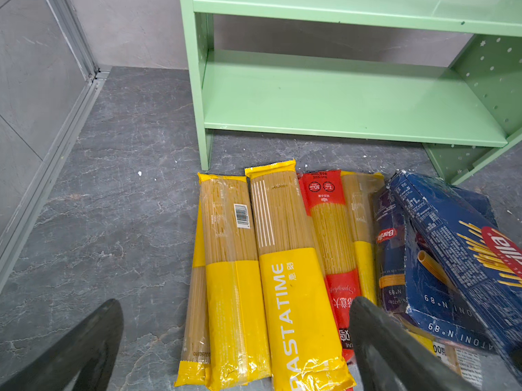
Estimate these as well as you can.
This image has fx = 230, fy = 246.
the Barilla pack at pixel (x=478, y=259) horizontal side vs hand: Right.
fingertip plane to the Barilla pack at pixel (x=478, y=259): 125 millimetres.
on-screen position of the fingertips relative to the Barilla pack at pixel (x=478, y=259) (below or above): Below.
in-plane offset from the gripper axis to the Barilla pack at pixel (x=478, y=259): Right 259 millimetres, down 89 millimetres.
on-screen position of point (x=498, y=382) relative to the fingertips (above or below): Below.
